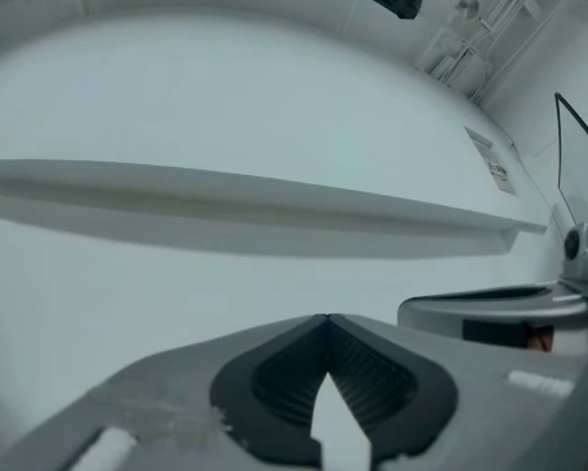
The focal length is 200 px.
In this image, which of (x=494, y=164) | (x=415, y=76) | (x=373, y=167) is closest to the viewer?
(x=373, y=167)

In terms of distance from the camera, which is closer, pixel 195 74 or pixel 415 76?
pixel 195 74

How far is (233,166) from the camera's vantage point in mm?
462

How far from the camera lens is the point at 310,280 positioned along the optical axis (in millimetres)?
563

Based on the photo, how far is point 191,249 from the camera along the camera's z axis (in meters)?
0.524

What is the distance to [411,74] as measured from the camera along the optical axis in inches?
42.04

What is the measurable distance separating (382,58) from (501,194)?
123.3 centimetres

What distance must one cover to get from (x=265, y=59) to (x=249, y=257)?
0.824 meters

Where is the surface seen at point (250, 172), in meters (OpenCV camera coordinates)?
(-0.104, -0.147, 0.465)

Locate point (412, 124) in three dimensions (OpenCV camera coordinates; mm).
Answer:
(536, -501, 743)

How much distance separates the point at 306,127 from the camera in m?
0.569

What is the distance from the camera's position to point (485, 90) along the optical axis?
1176 mm

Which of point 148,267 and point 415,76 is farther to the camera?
point 415,76

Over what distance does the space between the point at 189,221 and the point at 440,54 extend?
216.3 centimetres

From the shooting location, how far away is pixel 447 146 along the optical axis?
2.487 feet

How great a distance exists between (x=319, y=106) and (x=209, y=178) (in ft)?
1.505

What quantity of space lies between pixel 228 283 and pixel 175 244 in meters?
0.176

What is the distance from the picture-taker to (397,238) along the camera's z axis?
2.205 ft

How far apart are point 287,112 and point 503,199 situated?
46.12 inches

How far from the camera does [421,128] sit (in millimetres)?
751

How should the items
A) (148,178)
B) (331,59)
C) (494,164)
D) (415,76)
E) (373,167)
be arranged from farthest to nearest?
(415,76), (494,164), (331,59), (373,167), (148,178)

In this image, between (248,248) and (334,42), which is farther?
(334,42)

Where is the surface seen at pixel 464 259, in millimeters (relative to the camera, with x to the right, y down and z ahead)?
(740, 126, 716)
